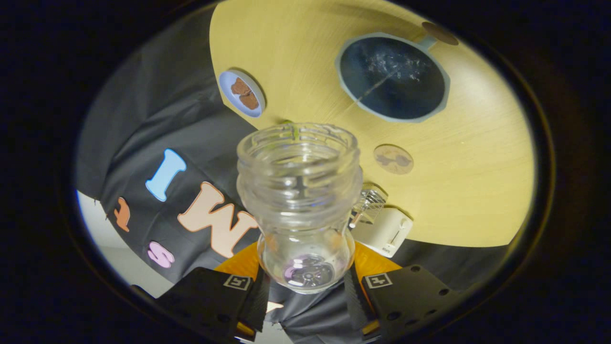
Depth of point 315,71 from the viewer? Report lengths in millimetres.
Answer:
The range from the camera to point 315,71 is 204 mm.
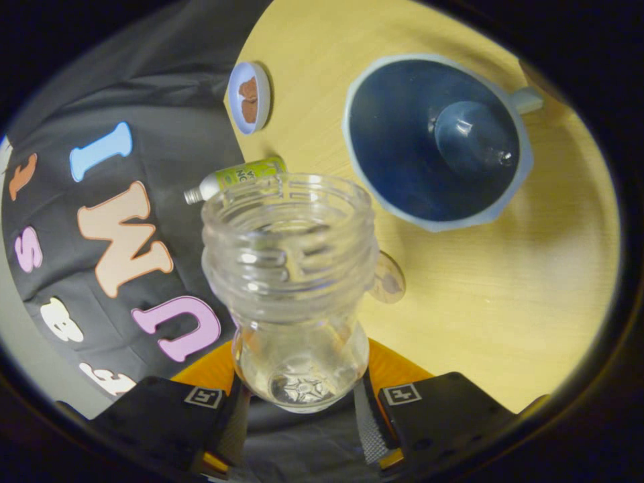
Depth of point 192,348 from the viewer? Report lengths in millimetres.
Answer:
The range from the camera to point 192,348 is 609 mm.
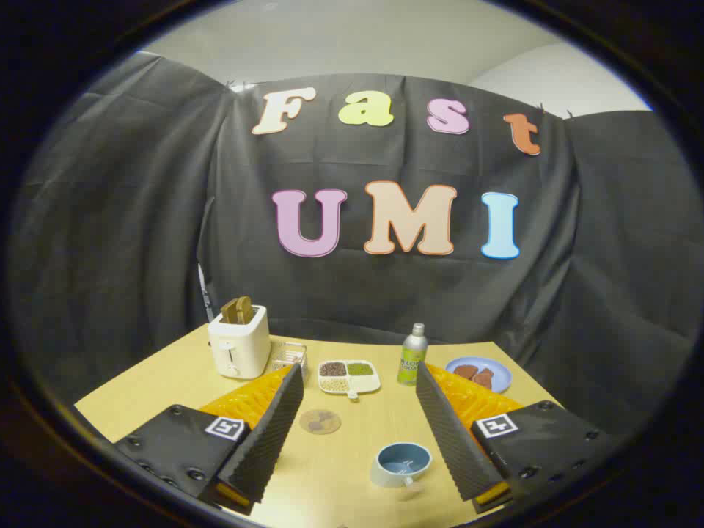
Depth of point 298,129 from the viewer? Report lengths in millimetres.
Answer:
The range from the camera to point 298,129 is 841 mm.
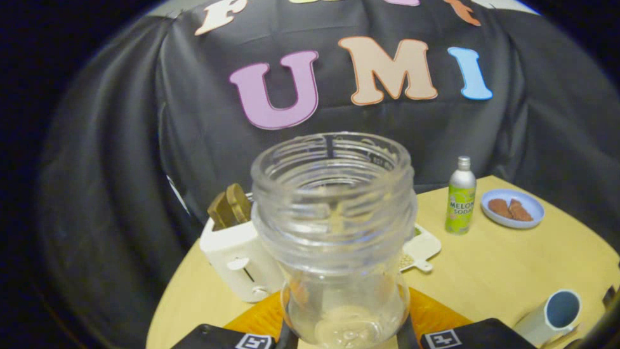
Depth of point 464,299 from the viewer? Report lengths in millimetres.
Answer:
The range from the camera to point 464,299 is 194 mm.
